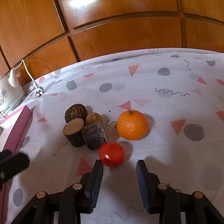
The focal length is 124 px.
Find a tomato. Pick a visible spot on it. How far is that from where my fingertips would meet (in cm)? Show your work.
Where the fingertips would meet: pixel (120, 163), depth ≈ 12.9 cm
Tomato: pixel (111, 154), depth ≈ 12.8 cm
Forward = object depth − fingertip depth = 12.8 − 12.9 = -0.1 cm
Right of the fingertips ≈ -0.9 cm
Down from the fingertips ≈ -1.0 cm
Distance = √(forward² + right² + down²) = √((-0.1)² + (-0.9)² + (-1.0)²) = 1.3 cm
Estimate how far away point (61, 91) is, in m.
0.293
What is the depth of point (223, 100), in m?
0.164
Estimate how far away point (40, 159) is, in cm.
16.4
